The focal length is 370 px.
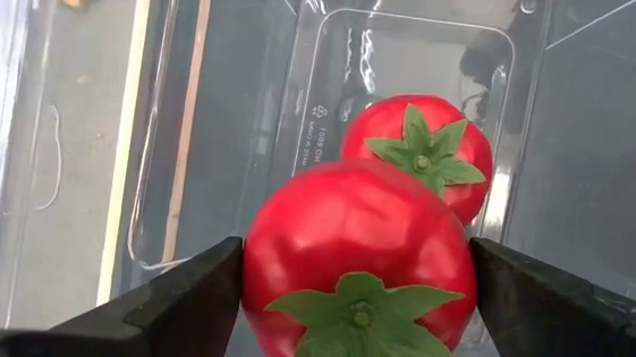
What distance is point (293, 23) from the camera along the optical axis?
0.714ft

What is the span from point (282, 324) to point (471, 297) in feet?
0.153

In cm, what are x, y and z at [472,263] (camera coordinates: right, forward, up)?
(4.0, 9.4, -2.2)

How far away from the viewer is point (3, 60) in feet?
0.798

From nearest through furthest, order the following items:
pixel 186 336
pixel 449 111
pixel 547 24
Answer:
pixel 186 336
pixel 449 111
pixel 547 24

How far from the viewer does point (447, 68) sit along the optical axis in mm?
206

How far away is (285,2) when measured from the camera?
8.59 inches

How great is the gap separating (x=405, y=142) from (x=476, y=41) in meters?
0.101

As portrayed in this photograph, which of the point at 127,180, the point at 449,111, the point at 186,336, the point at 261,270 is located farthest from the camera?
the point at 127,180

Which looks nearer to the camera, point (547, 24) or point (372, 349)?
point (372, 349)

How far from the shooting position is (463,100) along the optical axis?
0.673 feet

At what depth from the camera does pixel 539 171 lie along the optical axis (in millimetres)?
199

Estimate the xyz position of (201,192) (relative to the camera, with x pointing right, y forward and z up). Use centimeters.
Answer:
(-7.1, 22.5, -0.8)

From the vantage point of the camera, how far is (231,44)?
223 millimetres

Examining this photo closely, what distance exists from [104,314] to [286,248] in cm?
3.9

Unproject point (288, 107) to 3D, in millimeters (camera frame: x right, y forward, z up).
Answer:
(-17, 218, 42)

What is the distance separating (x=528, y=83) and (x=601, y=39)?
4.3 cm

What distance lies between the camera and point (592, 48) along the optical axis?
0.196 metres

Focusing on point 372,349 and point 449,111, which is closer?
point 372,349

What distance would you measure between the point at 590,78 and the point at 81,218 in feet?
1.023

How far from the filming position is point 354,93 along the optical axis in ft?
0.698

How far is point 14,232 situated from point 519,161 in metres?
0.319

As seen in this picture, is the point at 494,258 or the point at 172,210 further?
the point at 172,210
